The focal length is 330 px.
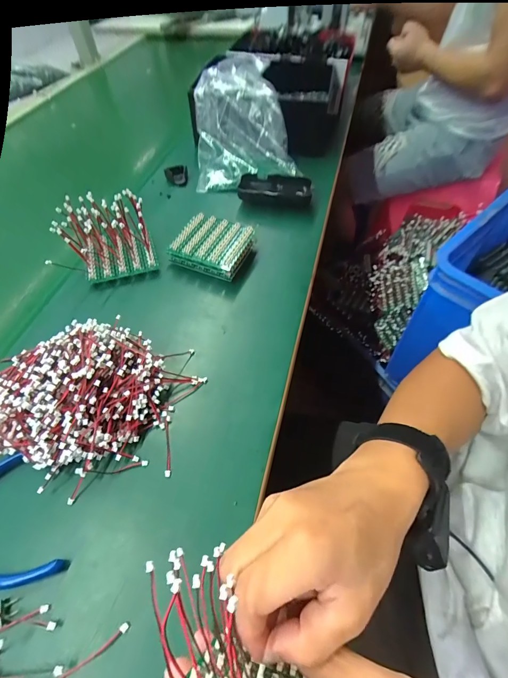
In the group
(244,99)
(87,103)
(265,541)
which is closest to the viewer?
(265,541)

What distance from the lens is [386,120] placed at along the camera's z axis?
1.258m

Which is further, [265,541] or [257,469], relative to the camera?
[257,469]

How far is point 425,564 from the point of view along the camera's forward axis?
23.3 centimetres

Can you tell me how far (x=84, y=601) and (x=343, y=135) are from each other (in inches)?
31.00

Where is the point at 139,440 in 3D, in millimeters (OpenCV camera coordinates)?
(-102, 90, 294)

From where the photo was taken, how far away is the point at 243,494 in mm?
274

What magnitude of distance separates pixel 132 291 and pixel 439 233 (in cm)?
66.6

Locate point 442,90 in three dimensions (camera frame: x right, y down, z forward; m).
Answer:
(0.538, -0.708, 0.940)

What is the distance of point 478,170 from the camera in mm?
1018

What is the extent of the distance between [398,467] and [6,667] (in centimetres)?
29.2

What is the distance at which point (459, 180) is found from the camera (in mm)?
1044

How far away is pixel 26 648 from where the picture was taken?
0.224 meters

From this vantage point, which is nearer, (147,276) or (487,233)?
(147,276)

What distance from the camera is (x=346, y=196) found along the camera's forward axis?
1.023 metres

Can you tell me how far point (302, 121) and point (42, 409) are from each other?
26.26 inches

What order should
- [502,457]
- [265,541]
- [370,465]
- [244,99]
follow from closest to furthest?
[265,541] → [370,465] → [502,457] → [244,99]

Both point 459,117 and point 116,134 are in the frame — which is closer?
point 459,117

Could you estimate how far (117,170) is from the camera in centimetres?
121.9

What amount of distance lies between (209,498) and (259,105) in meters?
0.574

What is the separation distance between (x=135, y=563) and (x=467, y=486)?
0.340 m

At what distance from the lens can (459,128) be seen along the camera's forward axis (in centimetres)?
87.3

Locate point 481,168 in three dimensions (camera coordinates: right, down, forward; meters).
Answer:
(0.690, -0.517, 0.999)
